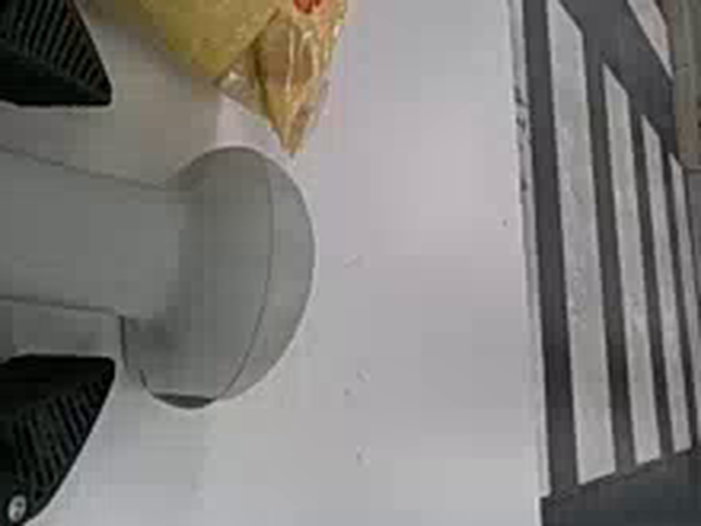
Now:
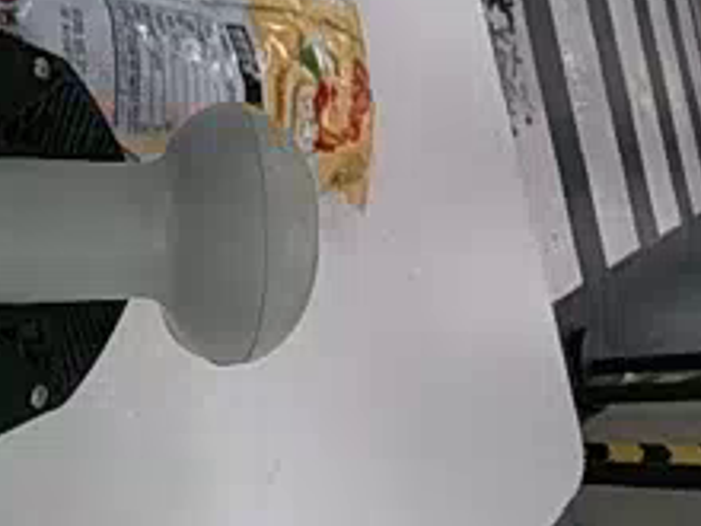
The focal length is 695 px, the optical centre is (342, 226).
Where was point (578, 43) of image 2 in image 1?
[581, 244]
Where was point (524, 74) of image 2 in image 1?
[529, 260]
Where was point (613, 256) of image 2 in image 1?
[586, 474]
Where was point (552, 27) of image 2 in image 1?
[559, 221]
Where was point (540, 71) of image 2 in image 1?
[540, 260]
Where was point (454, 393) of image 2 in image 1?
out of view
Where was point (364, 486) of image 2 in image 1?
out of view
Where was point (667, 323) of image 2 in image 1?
out of view
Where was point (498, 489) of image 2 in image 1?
out of view
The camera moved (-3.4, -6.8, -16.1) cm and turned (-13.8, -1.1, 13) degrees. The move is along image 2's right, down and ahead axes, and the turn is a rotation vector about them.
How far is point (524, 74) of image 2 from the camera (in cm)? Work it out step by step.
Match in image 1: (529, 260)
Lens distortion: small
Corrected for the turn = (529, 260) rotated by (13.8, 1.1, -13) degrees = (532, 46)
Disparity in y = 46 − 74 = -28 px
Pixels from centre = 46 − 226 = -180 px
Depth = (focal length × move down − pixels from centre × move ahead) / disparity = (695 × (-6.8) − (-180) × (-16.1)) / (-28) = (-4726 − 2898) / (-28) = -7624 / (-28) = 272.3 cm
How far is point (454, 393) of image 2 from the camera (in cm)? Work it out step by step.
Match in image 1: out of view, so can't triangulate
Estimated depth ≈ 50.2 cm
